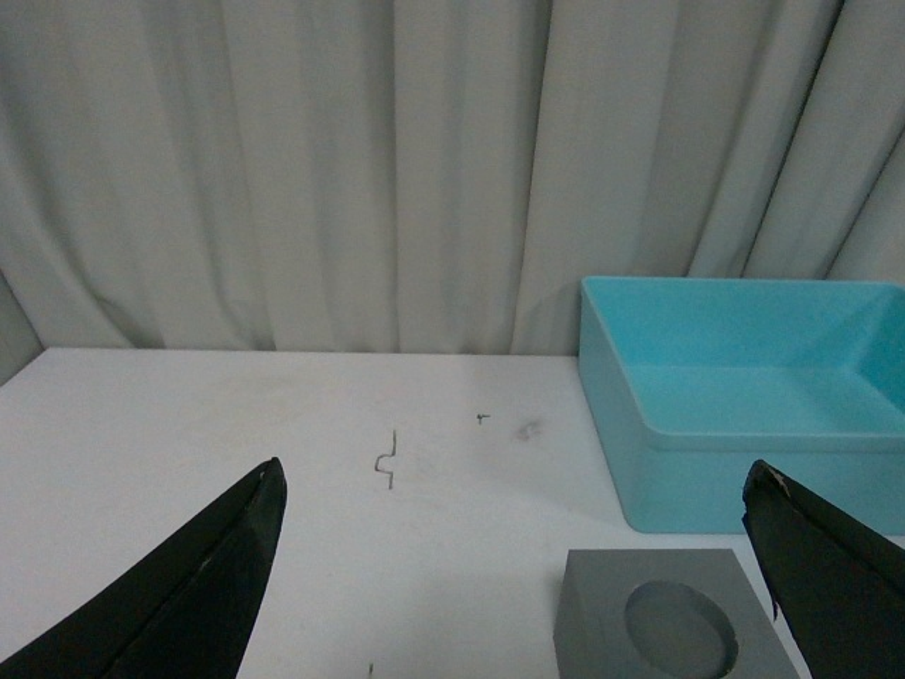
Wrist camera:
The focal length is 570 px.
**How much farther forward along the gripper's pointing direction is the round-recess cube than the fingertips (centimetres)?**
9.1 cm

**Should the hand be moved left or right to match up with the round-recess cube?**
right

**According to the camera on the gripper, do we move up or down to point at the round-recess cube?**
down

